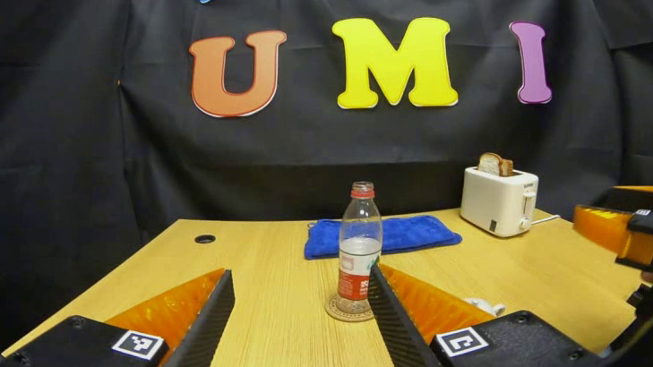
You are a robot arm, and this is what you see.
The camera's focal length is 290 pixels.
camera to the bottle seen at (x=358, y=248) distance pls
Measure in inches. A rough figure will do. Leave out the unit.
14

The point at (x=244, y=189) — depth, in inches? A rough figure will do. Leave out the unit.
31

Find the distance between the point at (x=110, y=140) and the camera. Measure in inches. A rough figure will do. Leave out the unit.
27

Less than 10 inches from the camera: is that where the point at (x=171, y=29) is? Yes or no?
no

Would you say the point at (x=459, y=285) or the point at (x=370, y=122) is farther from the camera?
point at (x=370, y=122)

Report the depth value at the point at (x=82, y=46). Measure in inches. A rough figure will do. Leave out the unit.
21

